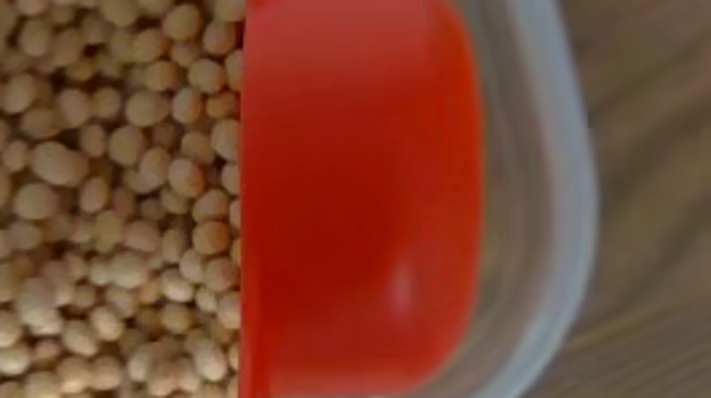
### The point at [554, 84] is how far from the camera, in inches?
5.6

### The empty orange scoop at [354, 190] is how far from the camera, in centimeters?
10.2

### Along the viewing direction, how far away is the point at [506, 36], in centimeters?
14.5

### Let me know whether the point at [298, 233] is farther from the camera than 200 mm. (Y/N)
N

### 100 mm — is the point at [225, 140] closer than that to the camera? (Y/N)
N

